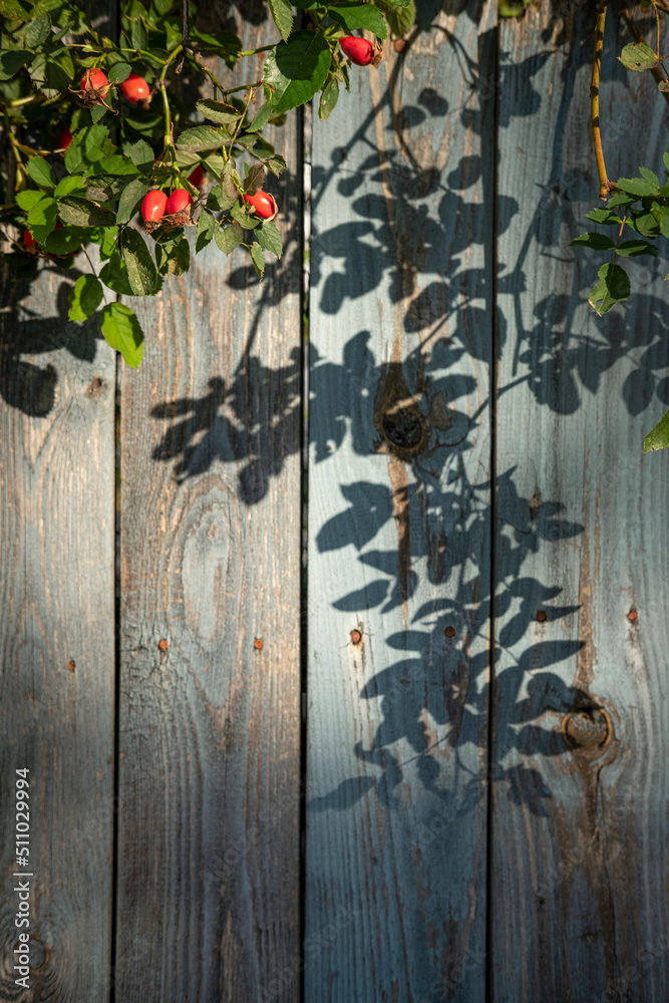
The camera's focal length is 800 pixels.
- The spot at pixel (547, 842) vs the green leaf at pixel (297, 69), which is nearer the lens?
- The green leaf at pixel (297, 69)
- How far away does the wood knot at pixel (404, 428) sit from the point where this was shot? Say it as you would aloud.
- Fifty-three centimetres
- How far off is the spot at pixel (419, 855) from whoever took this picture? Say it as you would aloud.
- Fifty-three centimetres
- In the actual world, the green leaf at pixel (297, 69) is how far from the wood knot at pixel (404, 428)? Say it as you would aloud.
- Twenty-three centimetres
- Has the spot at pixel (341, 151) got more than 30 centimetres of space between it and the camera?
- Yep
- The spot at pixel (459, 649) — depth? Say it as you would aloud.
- Fifty-three centimetres
